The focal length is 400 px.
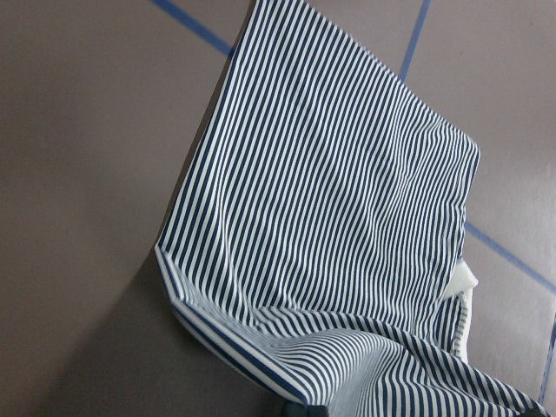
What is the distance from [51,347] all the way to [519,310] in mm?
533

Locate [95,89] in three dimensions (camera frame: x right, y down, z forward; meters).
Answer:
(-0.130, -0.087, 0.289)

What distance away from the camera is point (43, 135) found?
0.271 m

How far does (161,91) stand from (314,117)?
0.139 meters

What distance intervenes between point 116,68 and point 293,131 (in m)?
0.152

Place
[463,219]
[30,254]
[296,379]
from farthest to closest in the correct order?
[463,219] → [30,254] → [296,379]

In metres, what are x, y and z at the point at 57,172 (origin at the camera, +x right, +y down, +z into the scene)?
(-0.150, -0.026, 0.275)

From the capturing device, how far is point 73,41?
282 mm

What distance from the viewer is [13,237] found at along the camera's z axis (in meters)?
0.260

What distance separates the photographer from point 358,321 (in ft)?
1.208

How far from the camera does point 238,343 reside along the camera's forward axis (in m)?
0.241

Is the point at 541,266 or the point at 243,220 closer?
the point at 243,220

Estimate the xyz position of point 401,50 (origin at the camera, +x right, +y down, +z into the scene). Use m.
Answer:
(0.135, -0.175, 0.441)

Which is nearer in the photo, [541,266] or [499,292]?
[499,292]

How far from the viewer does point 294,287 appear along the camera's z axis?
35.1cm

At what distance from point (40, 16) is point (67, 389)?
0.253 metres

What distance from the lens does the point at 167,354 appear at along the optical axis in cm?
30.3

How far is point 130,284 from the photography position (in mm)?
293

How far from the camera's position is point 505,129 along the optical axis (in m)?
0.530

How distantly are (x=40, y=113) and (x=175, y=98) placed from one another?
0.094 metres

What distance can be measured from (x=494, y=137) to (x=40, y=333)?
532 mm

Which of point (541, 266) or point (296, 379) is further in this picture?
point (541, 266)

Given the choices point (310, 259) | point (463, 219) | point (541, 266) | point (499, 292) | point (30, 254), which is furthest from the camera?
point (541, 266)
